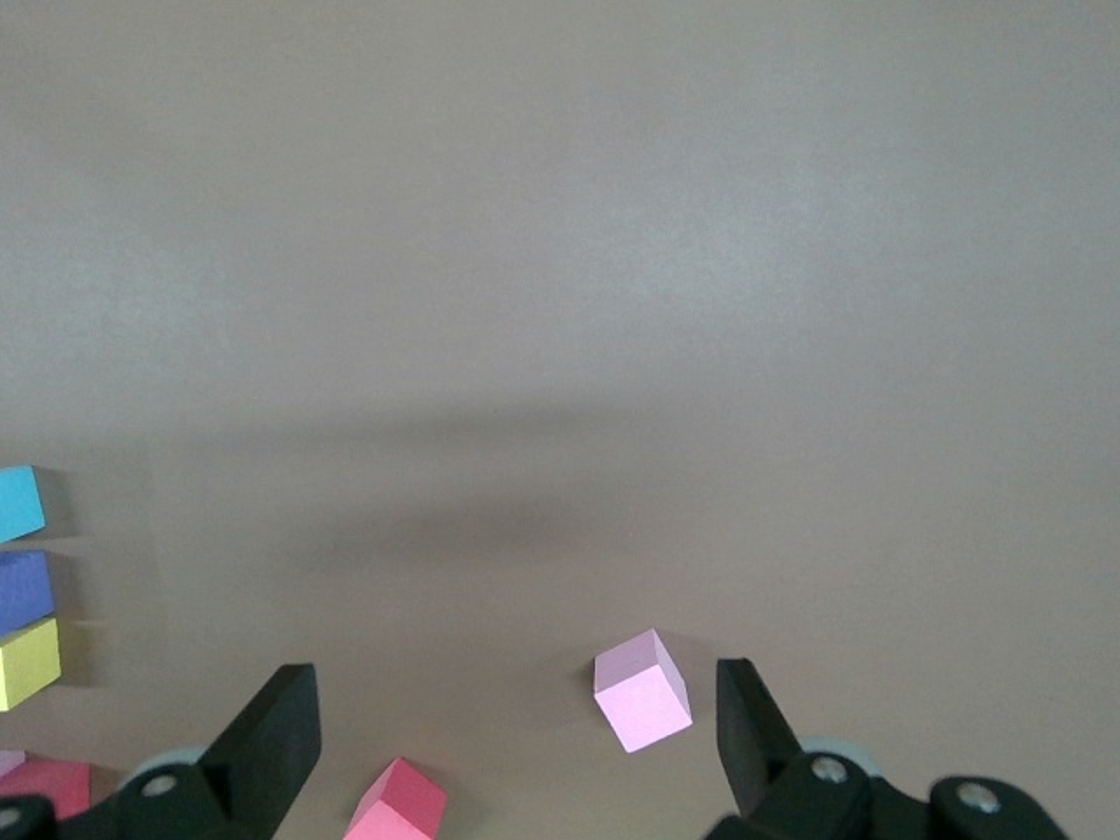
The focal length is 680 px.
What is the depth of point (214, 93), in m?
0.553
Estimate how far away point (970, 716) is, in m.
0.595
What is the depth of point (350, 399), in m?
0.586
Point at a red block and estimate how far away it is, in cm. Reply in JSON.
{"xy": [398, 802], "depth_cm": 59.1}
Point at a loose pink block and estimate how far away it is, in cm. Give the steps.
Position in the image: (643, 692)
Endpoints: (618, 647), (663, 737)
Size in pixels = √((663 - 618)² + (737 - 647)²) = 101 px
Physical size ≈ 8.1 cm
Distance = focal length × physical size / size in pixels = 680 × 8.1 / 101 = 54.5 cm
